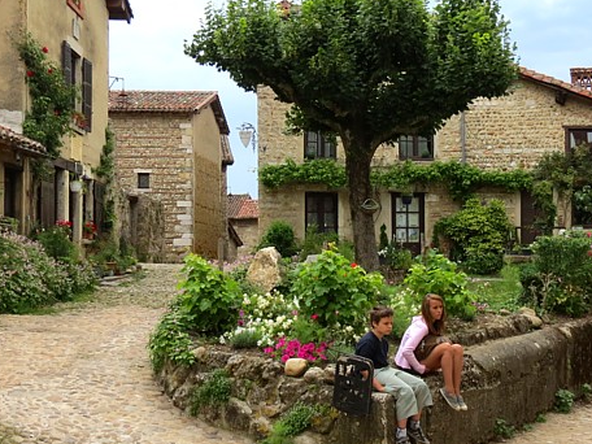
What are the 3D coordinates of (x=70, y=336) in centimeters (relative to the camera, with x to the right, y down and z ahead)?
(-278, 143, 1027)

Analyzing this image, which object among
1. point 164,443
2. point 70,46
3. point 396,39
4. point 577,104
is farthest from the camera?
point 577,104

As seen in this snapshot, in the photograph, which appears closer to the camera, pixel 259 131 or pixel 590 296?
pixel 590 296

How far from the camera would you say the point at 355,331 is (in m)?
6.99

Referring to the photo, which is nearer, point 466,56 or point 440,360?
point 440,360

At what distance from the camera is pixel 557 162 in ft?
77.4

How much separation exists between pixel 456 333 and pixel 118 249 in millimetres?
13461

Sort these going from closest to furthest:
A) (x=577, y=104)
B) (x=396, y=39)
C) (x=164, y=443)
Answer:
(x=164, y=443) → (x=396, y=39) → (x=577, y=104)

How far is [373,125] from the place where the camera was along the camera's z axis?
1559 cm

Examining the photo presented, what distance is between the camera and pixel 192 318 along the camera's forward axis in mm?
7941

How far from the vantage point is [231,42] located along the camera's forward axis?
593 inches

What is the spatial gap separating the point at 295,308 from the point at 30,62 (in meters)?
9.65

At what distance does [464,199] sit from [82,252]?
37.9 ft

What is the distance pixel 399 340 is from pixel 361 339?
1.89 m

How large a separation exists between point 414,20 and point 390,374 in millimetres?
9532

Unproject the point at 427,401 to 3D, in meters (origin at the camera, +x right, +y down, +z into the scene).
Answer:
(1.01, 1.38, 6.02)

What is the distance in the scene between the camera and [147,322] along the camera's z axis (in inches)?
462

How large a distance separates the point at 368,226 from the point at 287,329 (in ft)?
28.3

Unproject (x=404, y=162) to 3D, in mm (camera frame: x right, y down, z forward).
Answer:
(3349, -1826, 24271)

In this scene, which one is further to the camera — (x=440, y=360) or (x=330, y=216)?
(x=330, y=216)

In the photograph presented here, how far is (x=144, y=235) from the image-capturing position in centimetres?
2556

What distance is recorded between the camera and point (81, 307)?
13221 millimetres

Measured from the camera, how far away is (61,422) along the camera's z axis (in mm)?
6642
